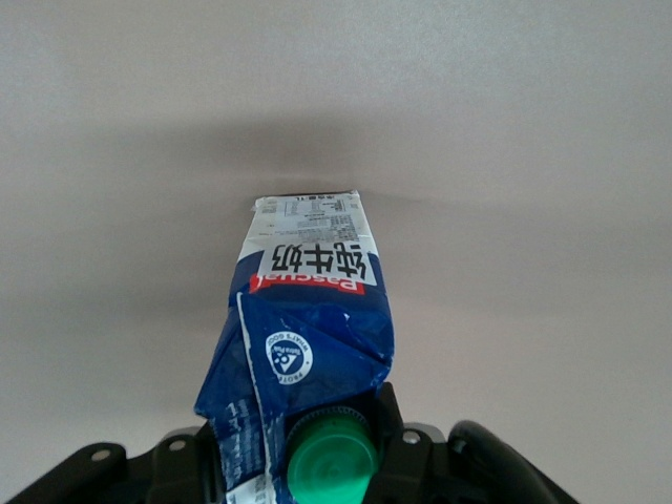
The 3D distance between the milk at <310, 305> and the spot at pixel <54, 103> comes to 26.8 centimeters.
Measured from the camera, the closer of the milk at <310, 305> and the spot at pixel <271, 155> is the milk at <310, 305>.
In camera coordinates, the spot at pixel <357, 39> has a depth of 26.8 centimeters.
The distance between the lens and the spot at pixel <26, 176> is 30.5 centimeters.
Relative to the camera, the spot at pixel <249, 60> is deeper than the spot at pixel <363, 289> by 11.3 centimeters.
